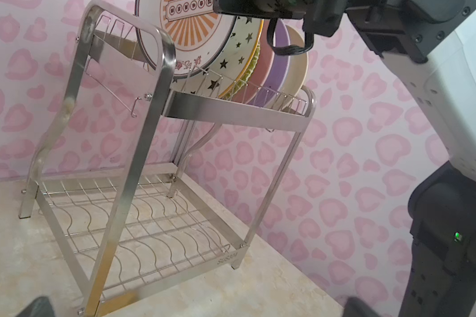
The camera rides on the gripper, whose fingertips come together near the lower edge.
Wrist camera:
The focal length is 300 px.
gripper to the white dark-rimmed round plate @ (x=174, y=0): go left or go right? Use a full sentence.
With the gripper as reference, the white dark-rimmed round plate @ (x=174, y=0) sits to the left.
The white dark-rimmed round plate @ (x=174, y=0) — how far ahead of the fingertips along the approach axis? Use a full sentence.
Along where the gripper points, the separation between its tips and the white dark-rimmed round plate @ (x=174, y=0) is 0.444 m.
